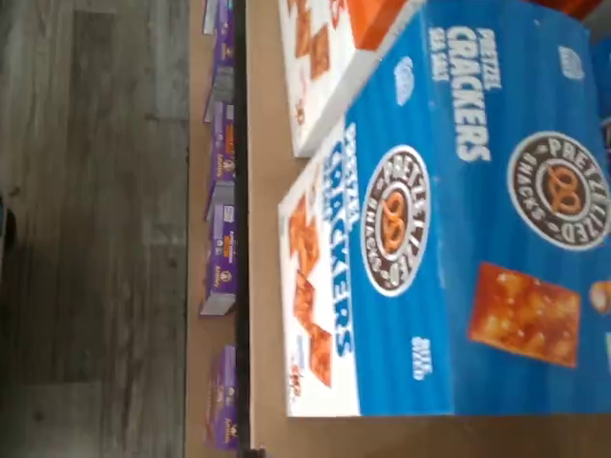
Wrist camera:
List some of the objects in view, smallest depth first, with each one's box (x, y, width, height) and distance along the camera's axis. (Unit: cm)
blue pretzel cracker box: [279, 0, 332, 417]; 17.8 cm
orange and white box: [279, 0, 145, 157]; 32.4 cm
purple box: [205, 345, 34, 105]; 79.6 cm
purple box: [200, 204, 37, 112]; 83.2 cm
purple box: [205, 102, 30, 118]; 87.9 cm
purple box: [212, 0, 23, 103]; 94.6 cm

